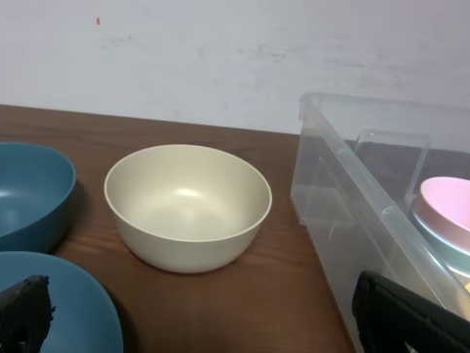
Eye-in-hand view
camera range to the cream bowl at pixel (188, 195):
39.9 cm
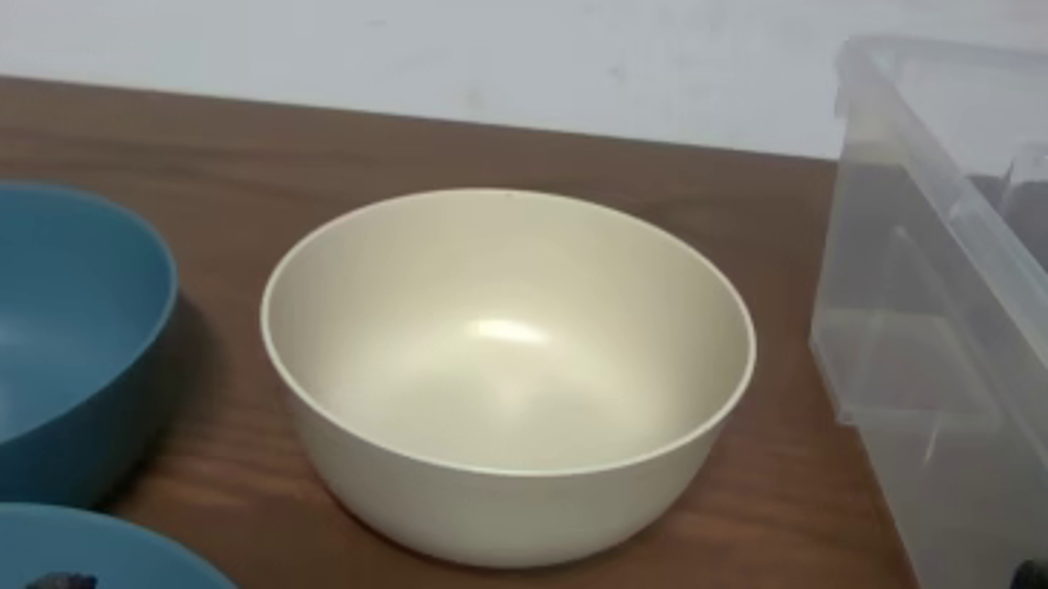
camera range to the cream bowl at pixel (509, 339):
40.0 cm
